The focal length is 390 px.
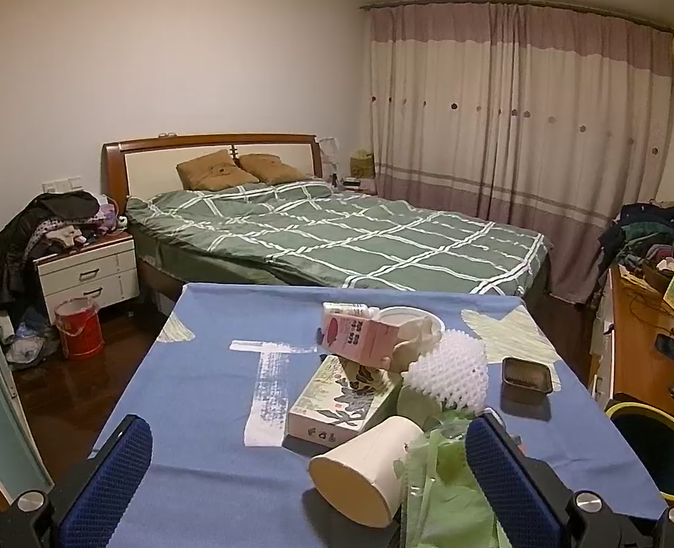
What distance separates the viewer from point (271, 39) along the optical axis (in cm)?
270.1

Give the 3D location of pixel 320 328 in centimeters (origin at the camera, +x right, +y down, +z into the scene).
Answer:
(-2.4, 8.0, 56.6)

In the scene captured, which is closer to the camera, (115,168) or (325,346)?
(325,346)

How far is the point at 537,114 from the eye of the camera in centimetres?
267.9

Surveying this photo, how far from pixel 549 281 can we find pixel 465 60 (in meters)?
2.033

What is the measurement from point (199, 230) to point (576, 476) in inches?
68.49

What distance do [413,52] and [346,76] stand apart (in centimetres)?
70.6

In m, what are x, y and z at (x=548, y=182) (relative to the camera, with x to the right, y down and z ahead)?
(1.731, -0.777, 2.758)

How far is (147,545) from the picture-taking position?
0.696 ft

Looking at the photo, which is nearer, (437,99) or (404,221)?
(404,221)

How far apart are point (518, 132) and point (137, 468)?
339.6cm

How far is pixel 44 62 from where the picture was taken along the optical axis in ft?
4.940

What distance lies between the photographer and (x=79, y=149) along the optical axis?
1.855 m

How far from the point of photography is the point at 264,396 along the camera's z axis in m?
0.412

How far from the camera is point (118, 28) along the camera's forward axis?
179.0cm

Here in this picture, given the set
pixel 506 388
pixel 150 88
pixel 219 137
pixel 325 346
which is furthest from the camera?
pixel 219 137

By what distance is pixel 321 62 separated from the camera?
3169 millimetres

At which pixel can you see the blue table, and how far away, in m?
(194, 503), 0.260 m
